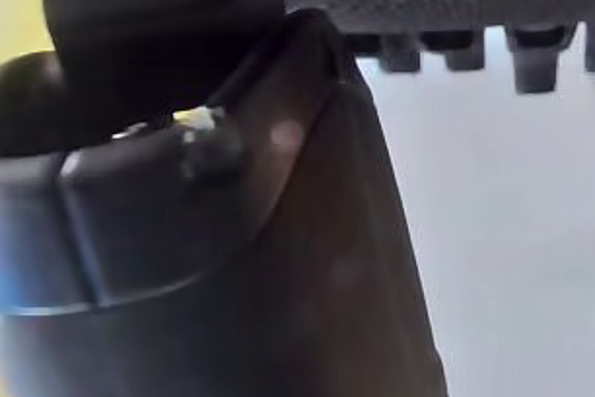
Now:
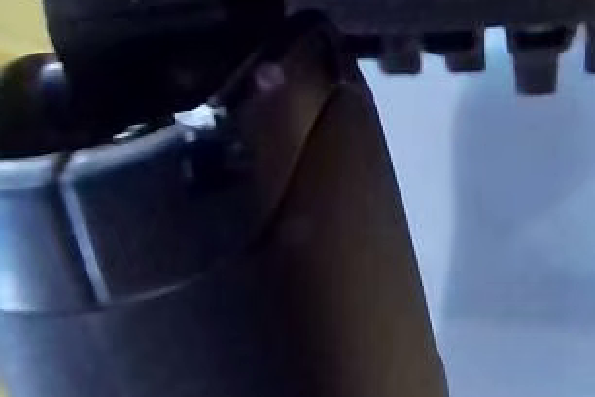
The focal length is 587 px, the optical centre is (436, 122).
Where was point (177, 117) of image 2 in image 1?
on the gripper
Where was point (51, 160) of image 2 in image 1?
on the gripper
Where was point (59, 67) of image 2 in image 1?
on the gripper
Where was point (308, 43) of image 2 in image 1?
on the gripper
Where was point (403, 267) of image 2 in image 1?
on the gripper
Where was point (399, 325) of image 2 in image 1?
on the gripper
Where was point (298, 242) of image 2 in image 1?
on the gripper
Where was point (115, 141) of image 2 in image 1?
on the gripper
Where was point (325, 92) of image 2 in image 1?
on the gripper
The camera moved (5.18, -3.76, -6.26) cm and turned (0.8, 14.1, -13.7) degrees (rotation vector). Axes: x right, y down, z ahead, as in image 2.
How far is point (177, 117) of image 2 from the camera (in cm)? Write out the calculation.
In image 1: it moves with the camera, so can't triangulate
Estimated depth ≈ 5.1 cm
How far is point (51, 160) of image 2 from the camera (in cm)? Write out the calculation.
In image 1: it moves with the camera, so can't triangulate
Estimated depth ≈ 5.0 cm
